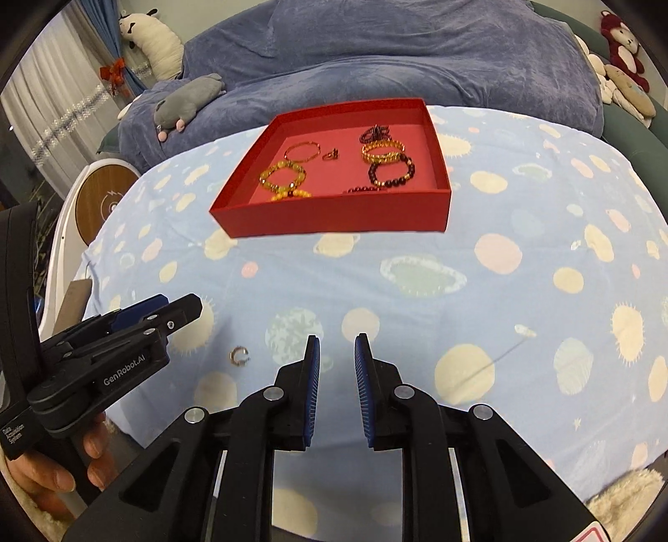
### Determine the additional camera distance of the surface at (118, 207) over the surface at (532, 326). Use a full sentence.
Compared with the surface at (532, 326), the surface at (118, 207) is farther from the lens by 35 centimetres.

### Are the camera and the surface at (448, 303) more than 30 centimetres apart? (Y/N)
N

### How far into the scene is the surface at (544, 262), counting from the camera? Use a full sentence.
The surface at (544, 262) appears at a camera distance of 18 centimetres.

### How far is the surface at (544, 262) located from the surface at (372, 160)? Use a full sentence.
The surface at (544, 262) and the surface at (372, 160) sit about 23 centimetres from each other.

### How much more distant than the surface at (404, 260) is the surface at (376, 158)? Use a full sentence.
The depth of the surface at (376, 158) minus the depth of the surface at (404, 260) comes out to 7 centimetres.

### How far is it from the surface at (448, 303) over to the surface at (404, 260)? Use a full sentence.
distance from the surface at (448, 303) to the surface at (404, 260) is roughly 5 centimetres

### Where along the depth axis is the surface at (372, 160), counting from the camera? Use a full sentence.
Seen from the camera, the surface at (372, 160) lies at a depth of 30 centimetres.

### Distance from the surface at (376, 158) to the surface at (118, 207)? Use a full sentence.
A string stretched from the surface at (118, 207) to the surface at (376, 158) would measure 69 centimetres.

